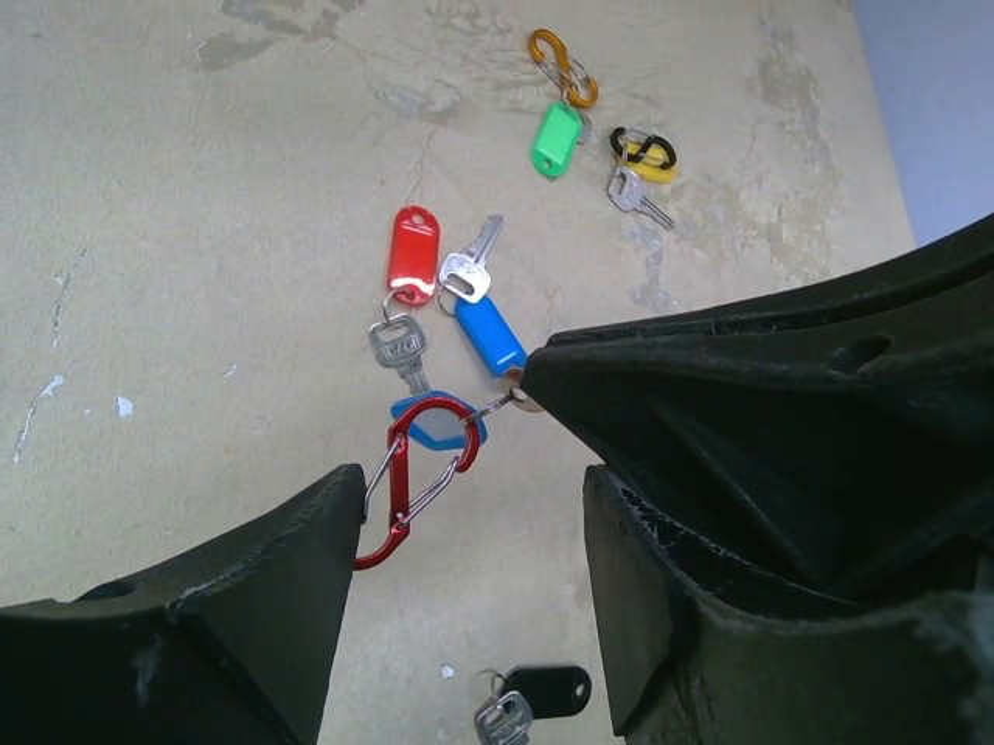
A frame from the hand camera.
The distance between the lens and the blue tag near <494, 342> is 11.2 inches.
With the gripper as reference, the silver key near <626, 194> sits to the right.
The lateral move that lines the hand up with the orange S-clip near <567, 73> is 1.8 inches to the right.
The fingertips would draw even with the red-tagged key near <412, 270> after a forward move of 5.4 inches.
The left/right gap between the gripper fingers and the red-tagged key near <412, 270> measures 1.3 inches to the left.
